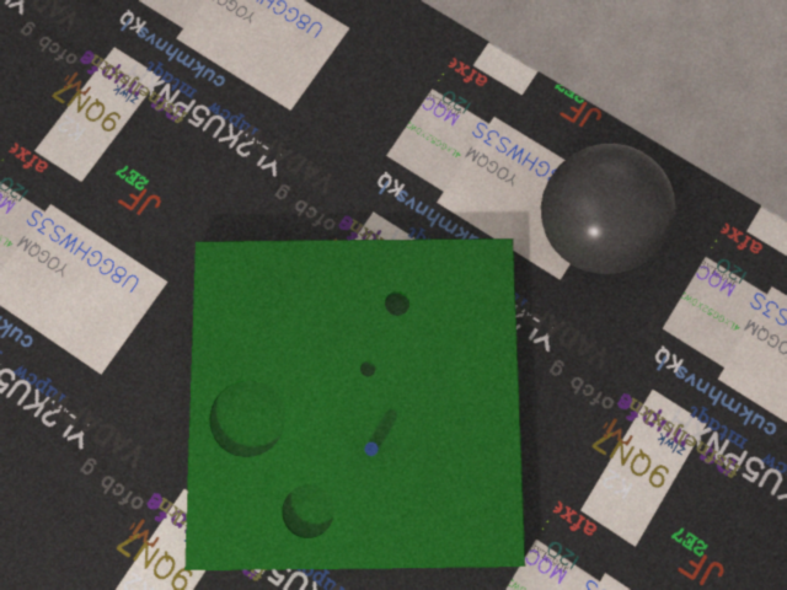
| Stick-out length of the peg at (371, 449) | 1.0 cm |
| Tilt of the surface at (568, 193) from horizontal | 49° |
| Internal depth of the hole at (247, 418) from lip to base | 0.3 cm |
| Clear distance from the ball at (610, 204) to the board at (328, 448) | 1.5 cm |
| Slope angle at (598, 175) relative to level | 25° |
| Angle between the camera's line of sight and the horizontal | 80° |
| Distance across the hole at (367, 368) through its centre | 0.7 cm |
